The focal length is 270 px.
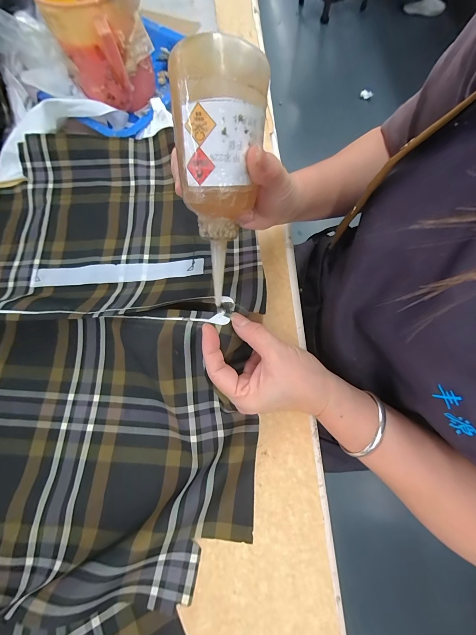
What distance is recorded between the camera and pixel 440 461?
226 mm

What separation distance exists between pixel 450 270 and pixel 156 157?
365 millimetres

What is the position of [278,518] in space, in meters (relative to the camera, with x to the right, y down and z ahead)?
(0.037, 0.180, 0.243)

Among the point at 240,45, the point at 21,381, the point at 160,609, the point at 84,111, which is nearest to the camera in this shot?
the point at 240,45

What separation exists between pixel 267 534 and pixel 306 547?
0.114 feet

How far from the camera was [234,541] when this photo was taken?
23.9 cm

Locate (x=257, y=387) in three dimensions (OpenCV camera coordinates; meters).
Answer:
(0.016, 0.058, 0.224)

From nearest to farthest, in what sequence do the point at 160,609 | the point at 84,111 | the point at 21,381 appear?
the point at 160,609 → the point at 21,381 → the point at 84,111

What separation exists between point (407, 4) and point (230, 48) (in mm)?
2532

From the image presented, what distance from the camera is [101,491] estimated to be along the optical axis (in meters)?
0.254

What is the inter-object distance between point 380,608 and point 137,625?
4.299 feet

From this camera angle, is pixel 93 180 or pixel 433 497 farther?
pixel 93 180

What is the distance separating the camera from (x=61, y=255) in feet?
1.119

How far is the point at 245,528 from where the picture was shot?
24.1cm

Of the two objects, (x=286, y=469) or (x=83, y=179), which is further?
(x=83, y=179)

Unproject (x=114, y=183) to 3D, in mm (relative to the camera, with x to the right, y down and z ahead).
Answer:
(-167, -181, 366)

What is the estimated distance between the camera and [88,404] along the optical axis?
0.281 metres

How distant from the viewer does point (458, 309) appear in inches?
6.87

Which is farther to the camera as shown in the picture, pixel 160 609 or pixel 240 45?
pixel 160 609

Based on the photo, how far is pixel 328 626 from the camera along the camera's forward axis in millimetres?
217

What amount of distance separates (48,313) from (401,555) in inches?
61.12

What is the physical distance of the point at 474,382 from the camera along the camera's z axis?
0.559ft

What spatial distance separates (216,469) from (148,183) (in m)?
0.355
